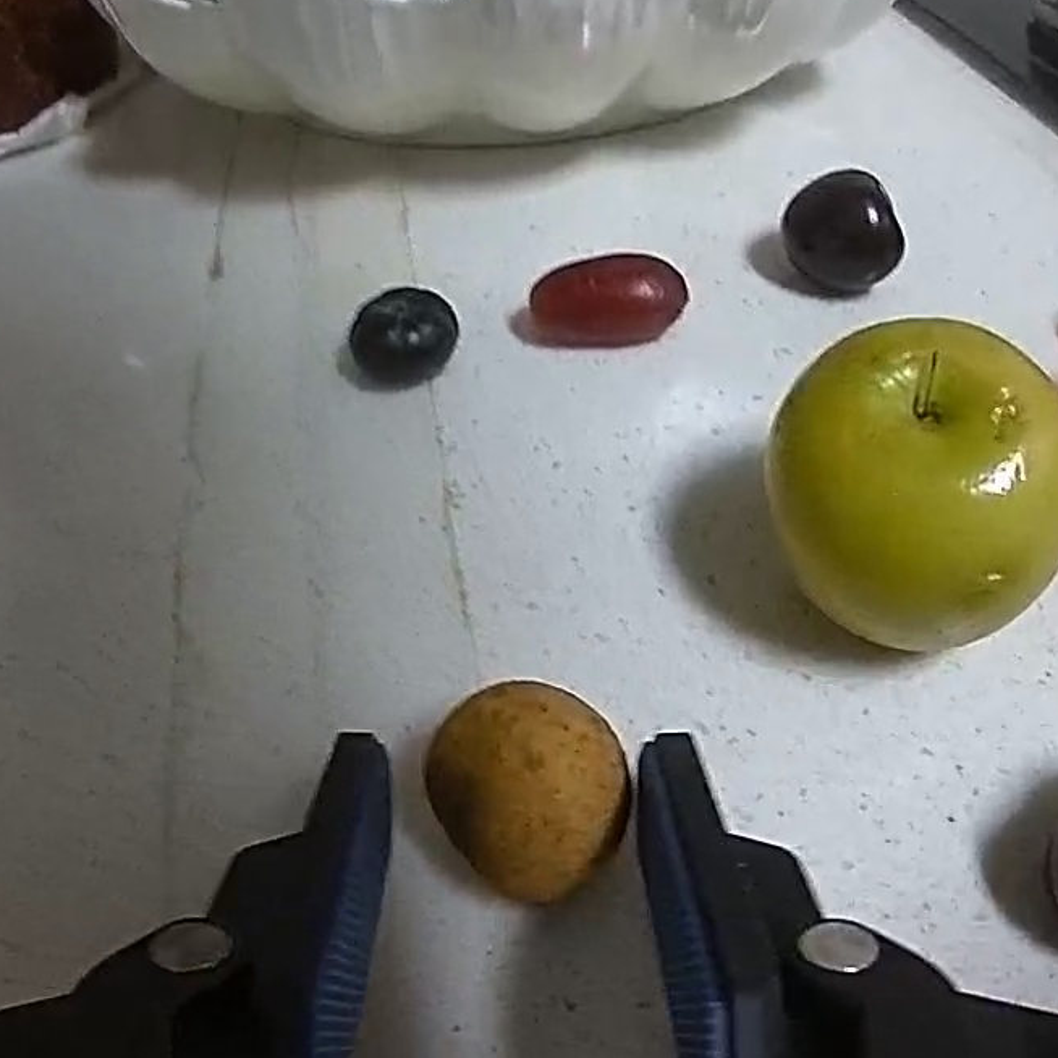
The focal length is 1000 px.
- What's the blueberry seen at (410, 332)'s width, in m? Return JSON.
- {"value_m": 0.022}
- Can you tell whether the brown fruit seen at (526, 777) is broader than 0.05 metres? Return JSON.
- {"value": false}
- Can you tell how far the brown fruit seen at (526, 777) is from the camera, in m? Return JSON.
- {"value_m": 0.113}
